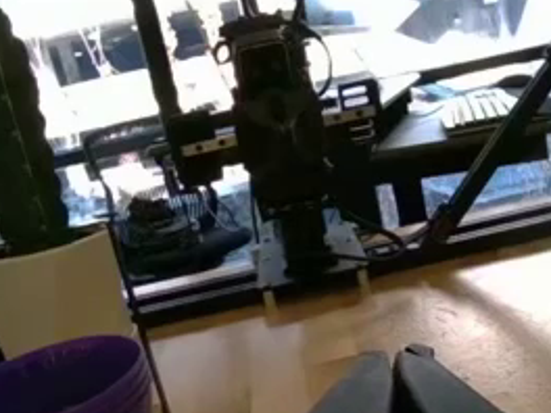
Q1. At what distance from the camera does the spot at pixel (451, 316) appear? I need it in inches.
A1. The spot at pixel (451, 316) sits about 24.8in away.

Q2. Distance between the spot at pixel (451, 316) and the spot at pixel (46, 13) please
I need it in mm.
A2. 2937mm

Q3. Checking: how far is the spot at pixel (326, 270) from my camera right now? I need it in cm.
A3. Its depth is about 76.7cm.

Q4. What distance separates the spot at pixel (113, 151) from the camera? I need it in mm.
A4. Its depth is about 3289mm.

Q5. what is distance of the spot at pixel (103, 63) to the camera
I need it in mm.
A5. Depth: 3209mm.

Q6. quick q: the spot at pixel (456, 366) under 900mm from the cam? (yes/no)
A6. yes

